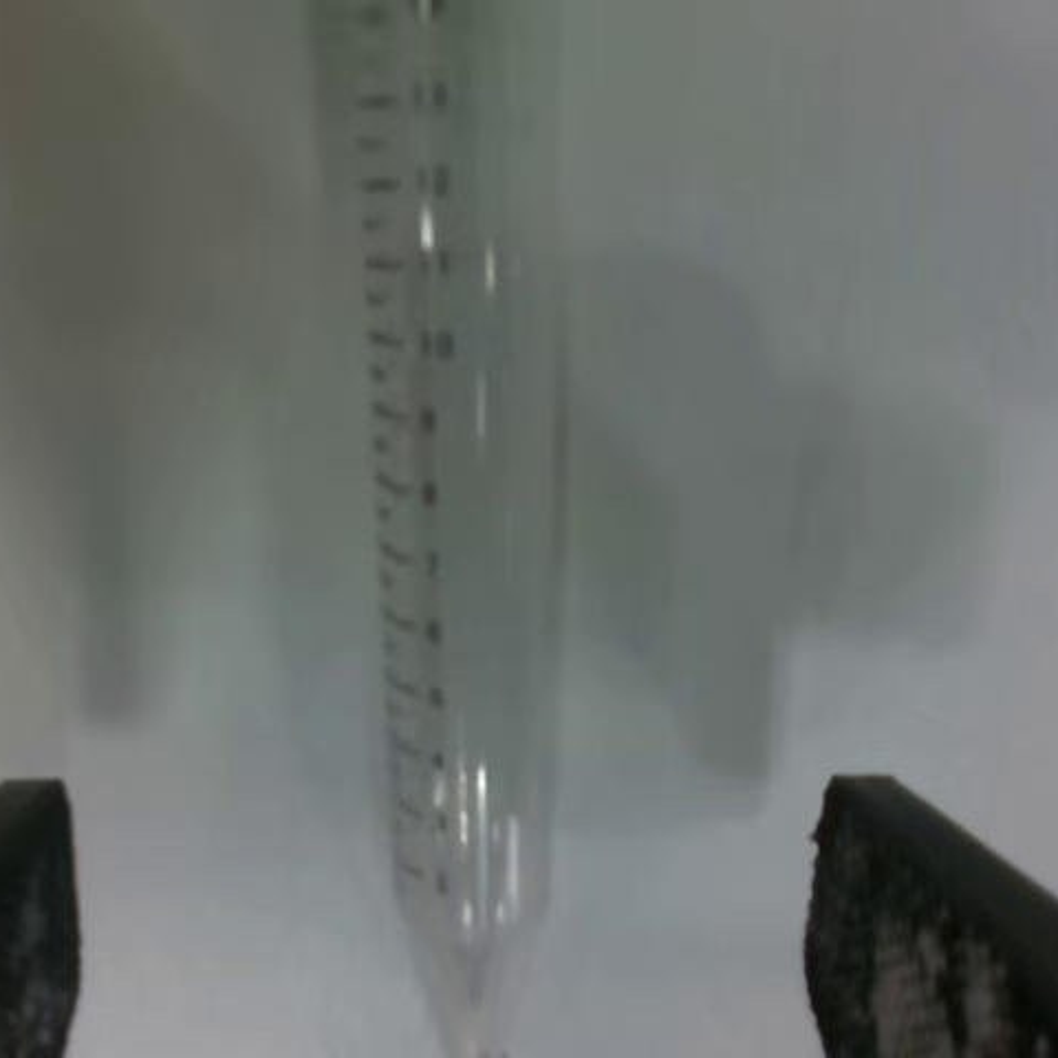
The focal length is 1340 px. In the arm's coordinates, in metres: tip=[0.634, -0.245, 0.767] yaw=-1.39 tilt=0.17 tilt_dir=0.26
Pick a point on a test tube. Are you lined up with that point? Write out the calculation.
Test tube: pixel (455, 554)
Going straight down, the gripper lands at: (420, 766)
Offset right in the image ≈ 0.003 m
Offset up in the image ≈ 0.023 m
Image right, in the arm's axes = (cos(yaw), sin(yaw)) = (cos(-1.39), sin(-1.39)) = (0.180, -0.984)
Image up, in the arm's axes = (-sin(yaw), cos(yaw)) = (0.984, 0.180)
Move = offset right · image right + offset up · image up = 0.003 · (0.180, -0.984) + 0.023 · (0.984, 0.180) = (0.023, 0.001) m
New position = tip + move = (0.634, -0.245) + (0.023, 0.001) = (0.657, -0.244) m
Length of the move = √(0.023² + 0.001²) = 0.023 m
Lined up (within 0.02 m)? 0.023 ≥ 0.02, so no
